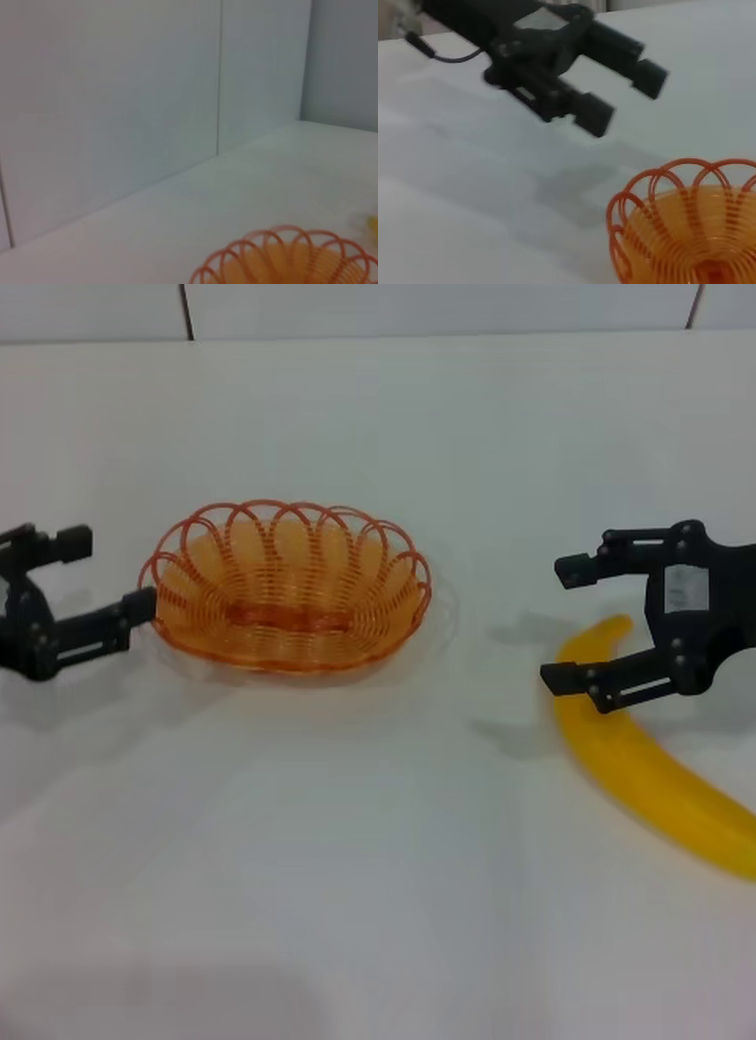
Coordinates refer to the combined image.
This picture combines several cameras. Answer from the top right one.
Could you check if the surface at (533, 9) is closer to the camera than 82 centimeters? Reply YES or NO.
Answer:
YES
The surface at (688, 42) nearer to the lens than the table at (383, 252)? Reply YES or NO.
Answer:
NO
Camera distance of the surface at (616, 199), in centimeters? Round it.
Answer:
39 centimeters
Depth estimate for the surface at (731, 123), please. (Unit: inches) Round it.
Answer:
22 inches
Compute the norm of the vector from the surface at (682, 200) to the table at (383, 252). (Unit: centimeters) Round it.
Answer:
18 centimeters
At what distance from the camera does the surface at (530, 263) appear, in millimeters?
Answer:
411 millimeters
